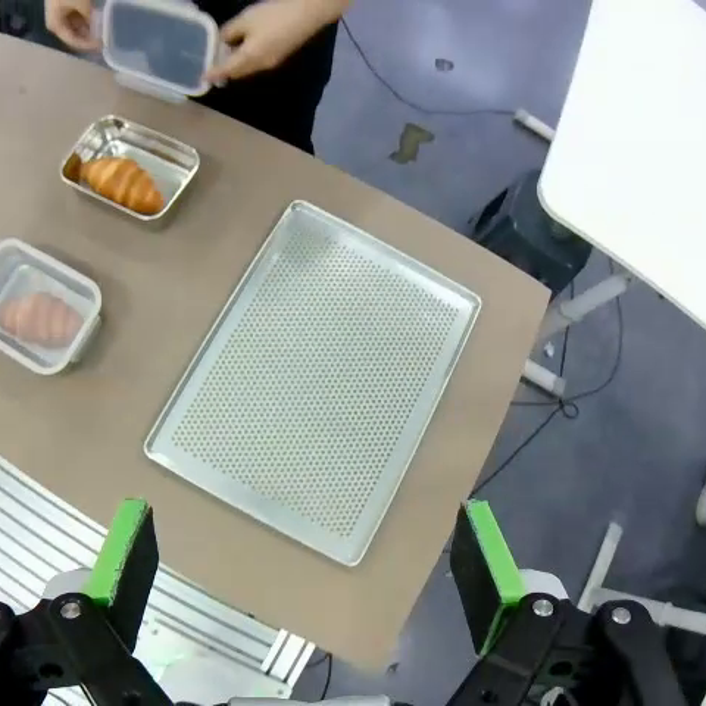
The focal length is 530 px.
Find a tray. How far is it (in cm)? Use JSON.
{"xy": [316, 375], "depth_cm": 68.8}
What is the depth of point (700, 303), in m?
0.78
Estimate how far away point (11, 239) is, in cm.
63.4
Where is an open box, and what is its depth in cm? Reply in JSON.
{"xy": [128, 165], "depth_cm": 68.6}
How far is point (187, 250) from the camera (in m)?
0.71
